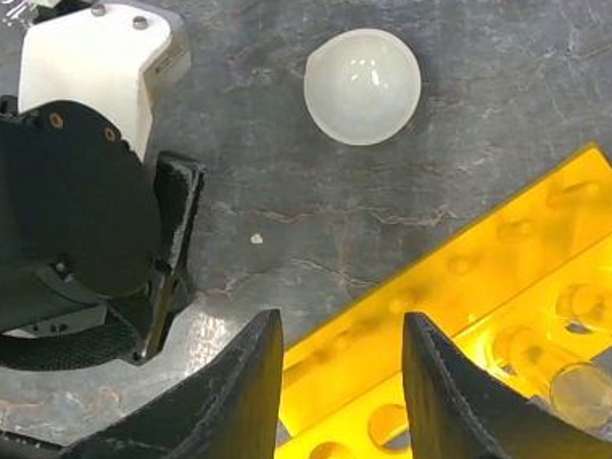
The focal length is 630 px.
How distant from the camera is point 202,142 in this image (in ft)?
1.278

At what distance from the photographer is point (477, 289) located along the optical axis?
0.337 meters

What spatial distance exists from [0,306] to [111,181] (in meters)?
0.044

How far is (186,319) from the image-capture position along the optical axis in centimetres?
38.5

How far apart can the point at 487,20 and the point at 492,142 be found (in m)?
0.072

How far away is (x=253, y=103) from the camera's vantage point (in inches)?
15.13

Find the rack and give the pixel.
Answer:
(482, 318)

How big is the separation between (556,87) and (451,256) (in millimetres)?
114

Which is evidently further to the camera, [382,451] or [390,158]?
[390,158]

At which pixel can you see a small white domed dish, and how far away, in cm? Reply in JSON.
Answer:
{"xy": [364, 87], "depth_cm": 35.7}

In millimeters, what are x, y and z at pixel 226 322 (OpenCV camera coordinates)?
(-47, 56, 380)

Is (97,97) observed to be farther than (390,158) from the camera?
No

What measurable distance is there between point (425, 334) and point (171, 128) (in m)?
0.303

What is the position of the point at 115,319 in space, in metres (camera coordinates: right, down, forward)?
(-0.084, 0.040, 0.283)

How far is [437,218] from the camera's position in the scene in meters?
0.359

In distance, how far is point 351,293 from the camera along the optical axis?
0.366 m

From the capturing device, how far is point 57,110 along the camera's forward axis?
0.172 m

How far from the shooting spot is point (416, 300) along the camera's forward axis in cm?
34.4

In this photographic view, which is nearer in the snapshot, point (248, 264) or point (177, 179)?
point (177, 179)
